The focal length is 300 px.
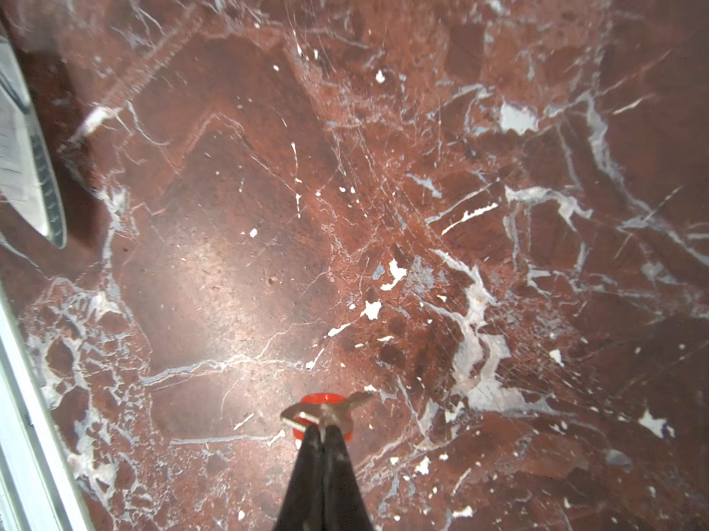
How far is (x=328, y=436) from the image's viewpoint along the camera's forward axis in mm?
82

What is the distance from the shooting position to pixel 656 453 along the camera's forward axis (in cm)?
16.3

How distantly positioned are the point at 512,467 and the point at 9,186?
340 millimetres

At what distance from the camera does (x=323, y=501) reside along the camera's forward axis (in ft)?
0.216

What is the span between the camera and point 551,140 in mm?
174

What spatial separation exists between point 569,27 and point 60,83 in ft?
1.061

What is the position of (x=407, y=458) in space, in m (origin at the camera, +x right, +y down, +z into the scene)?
(0.027, 0.098, 0.166)

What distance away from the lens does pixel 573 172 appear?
17.2cm

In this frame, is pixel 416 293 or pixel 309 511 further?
pixel 416 293

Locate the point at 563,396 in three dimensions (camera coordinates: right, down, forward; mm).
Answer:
(104, 62, 166)

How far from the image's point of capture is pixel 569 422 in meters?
0.165

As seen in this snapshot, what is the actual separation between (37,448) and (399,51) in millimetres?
334

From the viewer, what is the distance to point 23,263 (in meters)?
0.183

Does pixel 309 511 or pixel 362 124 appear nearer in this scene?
pixel 309 511

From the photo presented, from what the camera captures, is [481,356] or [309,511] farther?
[481,356]

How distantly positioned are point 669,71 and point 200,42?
263 mm

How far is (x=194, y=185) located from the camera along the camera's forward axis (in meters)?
0.181

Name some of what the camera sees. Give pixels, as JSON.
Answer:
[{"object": "red-tagged key", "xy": [333, 410]}]
